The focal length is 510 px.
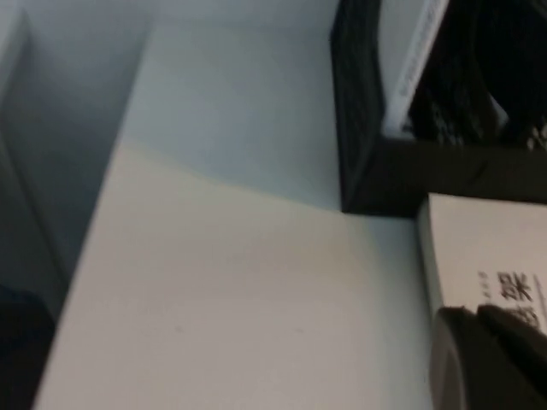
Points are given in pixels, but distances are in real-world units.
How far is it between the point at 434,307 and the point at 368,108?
0.526ft

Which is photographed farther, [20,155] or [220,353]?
[20,155]

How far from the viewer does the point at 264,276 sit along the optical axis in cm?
39.2

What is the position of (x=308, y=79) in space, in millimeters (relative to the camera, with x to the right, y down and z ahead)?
(42, -144, 558)

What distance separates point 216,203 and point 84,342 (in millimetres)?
151

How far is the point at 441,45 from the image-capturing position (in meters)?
0.481

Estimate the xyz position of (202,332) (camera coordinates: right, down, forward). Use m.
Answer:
(-0.047, 0.084, 0.357)

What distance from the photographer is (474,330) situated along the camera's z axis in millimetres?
96

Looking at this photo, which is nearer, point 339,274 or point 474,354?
point 474,354

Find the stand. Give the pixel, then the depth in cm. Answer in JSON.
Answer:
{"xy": [358, 128], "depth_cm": 42.9}

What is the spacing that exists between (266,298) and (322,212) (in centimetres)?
10.0

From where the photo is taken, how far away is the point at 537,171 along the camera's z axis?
16.42 inches

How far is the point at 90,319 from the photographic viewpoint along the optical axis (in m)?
0.353

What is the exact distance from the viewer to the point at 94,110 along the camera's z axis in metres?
0.698

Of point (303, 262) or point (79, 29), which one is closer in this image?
point (303, 262)

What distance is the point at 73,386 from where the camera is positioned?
324 millimetres

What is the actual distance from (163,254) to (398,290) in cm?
18.3

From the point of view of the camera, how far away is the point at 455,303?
371 mm
